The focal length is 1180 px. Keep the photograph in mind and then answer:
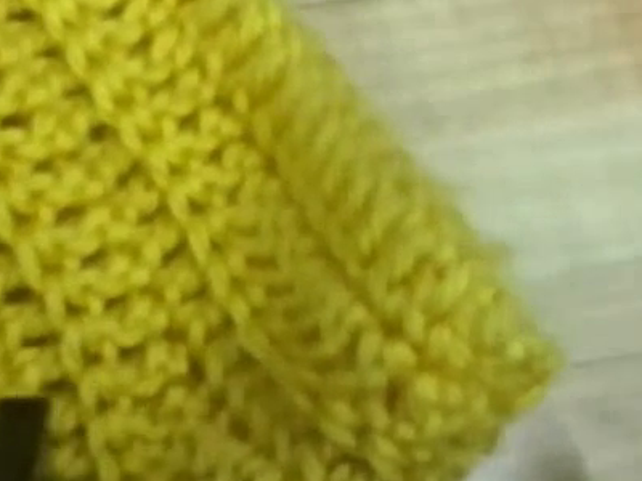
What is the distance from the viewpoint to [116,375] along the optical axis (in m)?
0.158

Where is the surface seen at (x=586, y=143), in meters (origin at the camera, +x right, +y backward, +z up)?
(0.043, -0.206, 0.016)

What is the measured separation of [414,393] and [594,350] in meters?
0.049

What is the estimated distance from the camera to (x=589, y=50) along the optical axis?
0.211m

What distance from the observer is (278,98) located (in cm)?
17.2

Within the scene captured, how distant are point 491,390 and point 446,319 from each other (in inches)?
0.45

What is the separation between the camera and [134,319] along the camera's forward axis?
161 mm

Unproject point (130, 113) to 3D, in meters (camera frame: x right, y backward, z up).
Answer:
(-0.027, -0.169, 0.018)

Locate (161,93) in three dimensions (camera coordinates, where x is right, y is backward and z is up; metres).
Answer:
(-0.023, -0.171, 0.021)

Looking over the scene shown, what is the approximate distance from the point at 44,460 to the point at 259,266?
4.3cm

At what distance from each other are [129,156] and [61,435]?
0.135 ft

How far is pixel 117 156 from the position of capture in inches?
6.58

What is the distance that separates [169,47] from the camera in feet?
0.568

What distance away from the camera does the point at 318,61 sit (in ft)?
0.580

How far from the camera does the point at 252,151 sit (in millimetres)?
171

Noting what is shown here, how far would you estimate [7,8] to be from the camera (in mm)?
170
